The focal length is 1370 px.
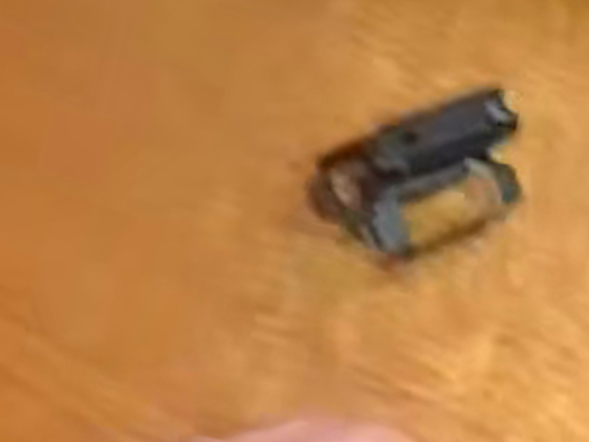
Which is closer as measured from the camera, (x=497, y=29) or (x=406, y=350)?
(x=406, y=350)

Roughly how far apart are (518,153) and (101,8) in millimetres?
138

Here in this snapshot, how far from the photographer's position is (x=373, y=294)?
0.406 meters

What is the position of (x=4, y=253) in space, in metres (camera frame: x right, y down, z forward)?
(-0.084, 0.010, 0.392)

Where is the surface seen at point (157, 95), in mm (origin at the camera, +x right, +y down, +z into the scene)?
(-42, -39, 423)

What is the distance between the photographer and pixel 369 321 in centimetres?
40.2

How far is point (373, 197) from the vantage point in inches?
15.98

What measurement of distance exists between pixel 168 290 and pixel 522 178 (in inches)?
4.54

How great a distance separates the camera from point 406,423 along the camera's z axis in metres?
0.392

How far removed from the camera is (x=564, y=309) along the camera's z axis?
41.4 centimetres

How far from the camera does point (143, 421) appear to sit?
38.2 centimetres

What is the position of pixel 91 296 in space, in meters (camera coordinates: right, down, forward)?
(-0.058, 0.022, 0.393)

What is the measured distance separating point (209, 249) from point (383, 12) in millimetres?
102

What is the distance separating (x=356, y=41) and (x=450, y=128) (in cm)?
5.0

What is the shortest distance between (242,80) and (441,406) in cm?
11.7

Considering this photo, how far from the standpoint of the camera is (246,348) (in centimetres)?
39.5

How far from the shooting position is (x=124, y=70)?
1.393 feet

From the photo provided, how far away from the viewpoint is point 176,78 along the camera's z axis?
1.400 feet
